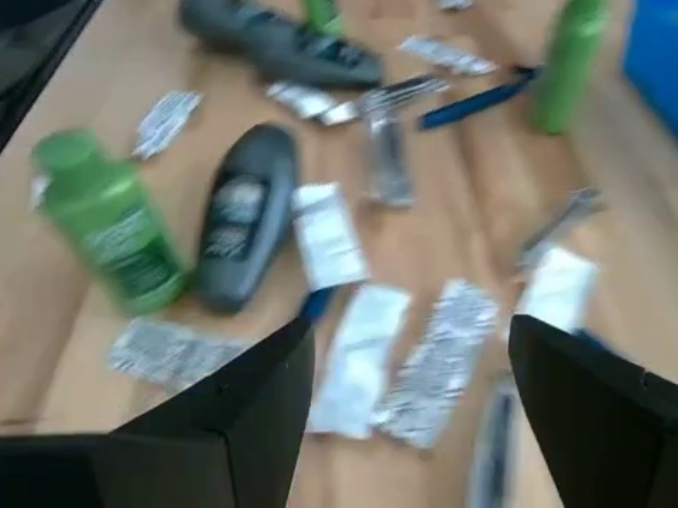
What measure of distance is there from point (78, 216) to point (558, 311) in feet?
0.734

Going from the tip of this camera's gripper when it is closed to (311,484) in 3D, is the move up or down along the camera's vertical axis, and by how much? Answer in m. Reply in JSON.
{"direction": "down", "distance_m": 0.076}

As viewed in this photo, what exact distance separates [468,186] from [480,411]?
0.484 feet

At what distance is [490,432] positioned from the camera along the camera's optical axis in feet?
0.628

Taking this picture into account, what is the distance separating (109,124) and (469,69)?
28.4 cm

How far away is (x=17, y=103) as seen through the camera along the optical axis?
14.41 inches

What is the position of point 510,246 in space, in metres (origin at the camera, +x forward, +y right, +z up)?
(0.260, 0.101, 0.005)

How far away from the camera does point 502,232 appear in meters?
0.267

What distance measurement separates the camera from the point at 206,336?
232mm

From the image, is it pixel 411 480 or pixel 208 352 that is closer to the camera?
pixel 411 480

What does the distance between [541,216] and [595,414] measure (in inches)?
8.91

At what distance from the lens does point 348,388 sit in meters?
0.209

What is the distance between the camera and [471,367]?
21.5cm

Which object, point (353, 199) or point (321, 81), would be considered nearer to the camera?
point (353, 199)

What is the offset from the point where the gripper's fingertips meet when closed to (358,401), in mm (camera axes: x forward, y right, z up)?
(97, -11, -48)

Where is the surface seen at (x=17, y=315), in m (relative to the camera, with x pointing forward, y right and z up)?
(0.246, -0.164, -0.032)

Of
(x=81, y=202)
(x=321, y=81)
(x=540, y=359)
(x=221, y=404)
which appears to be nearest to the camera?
(x=221, y=404)

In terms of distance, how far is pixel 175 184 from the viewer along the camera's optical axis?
304mm

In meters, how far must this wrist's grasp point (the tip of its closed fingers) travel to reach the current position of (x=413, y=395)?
0.108

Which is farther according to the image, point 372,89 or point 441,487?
point 372,89

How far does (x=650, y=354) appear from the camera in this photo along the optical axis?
8.41 inches

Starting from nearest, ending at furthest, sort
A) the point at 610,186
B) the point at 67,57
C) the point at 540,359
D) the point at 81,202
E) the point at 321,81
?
the point at 540,359, the point at 81,202, the point at 610,186, the point at 321,81, the point at 67,57

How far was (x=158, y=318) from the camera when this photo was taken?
24.0cm

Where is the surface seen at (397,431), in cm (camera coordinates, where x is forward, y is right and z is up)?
(19.5, 2.6, -7.6)

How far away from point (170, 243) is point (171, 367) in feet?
0.194

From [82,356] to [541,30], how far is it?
0.454 metres

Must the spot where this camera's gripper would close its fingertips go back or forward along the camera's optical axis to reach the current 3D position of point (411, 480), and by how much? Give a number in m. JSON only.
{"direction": "forward", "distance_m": 0.079}
